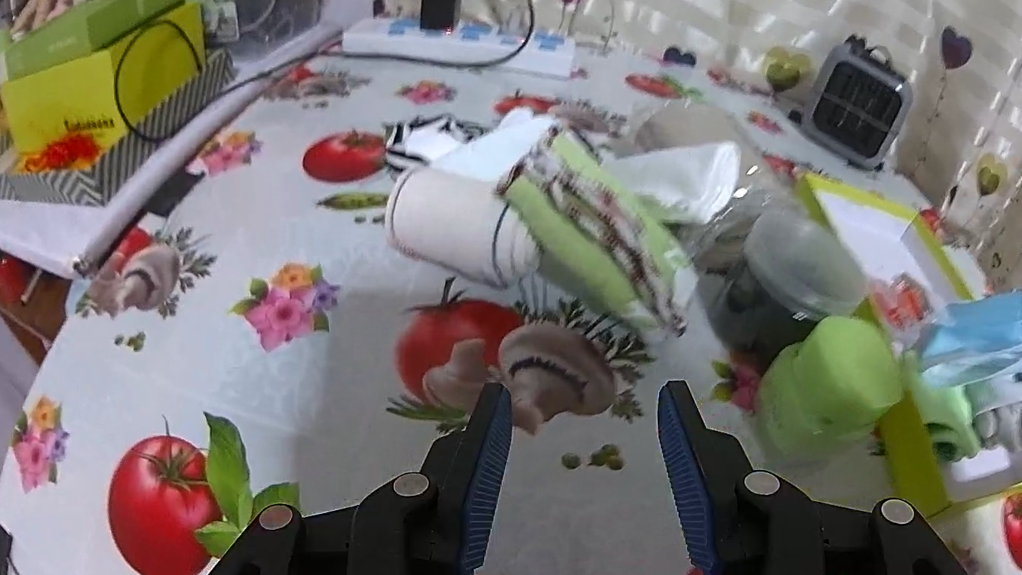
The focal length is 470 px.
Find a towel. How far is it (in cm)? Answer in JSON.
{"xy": [618, 257], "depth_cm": 20.4}
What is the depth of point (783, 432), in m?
0.184
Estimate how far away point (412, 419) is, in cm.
17.7
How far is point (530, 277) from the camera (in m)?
0.247
